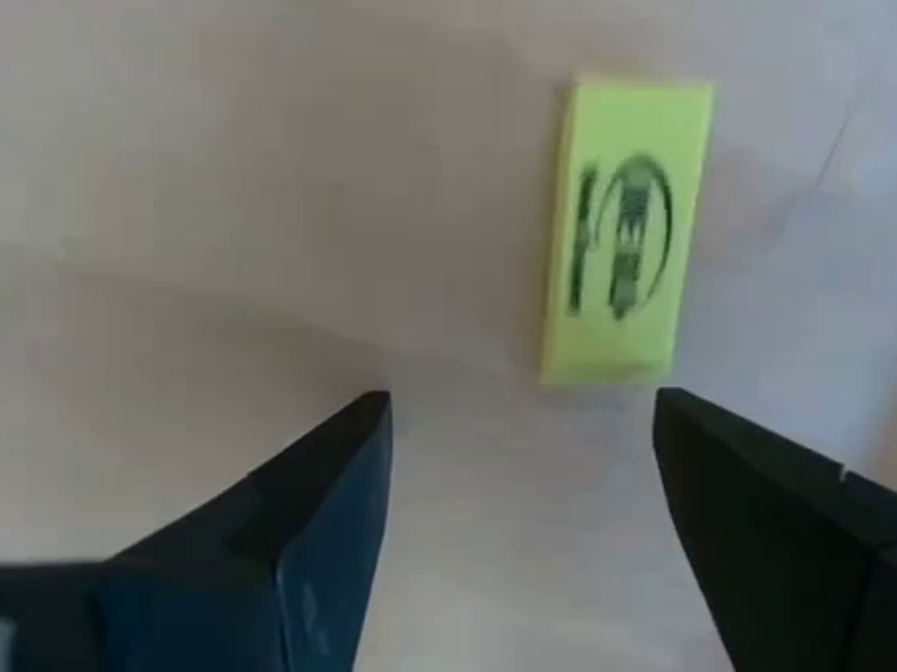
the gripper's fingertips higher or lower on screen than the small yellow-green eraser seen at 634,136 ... Lower.
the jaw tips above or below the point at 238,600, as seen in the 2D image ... Above.
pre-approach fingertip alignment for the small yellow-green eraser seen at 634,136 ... Right: 0.6 inches, then up: 1.8 inches.
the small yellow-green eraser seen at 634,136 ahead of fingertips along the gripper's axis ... 0.2 inches.
